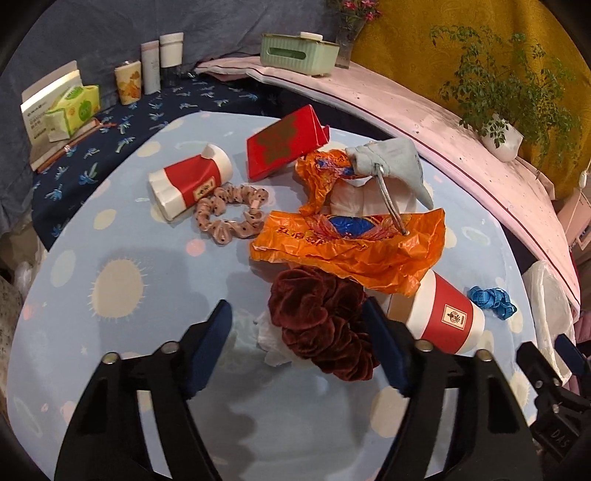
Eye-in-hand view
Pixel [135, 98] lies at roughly 461 millimeters from the camera.
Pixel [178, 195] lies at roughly 186 millimeters from the camera.
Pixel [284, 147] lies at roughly 220 millimeters from the camera.
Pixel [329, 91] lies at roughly 426 millimeters from the camera.
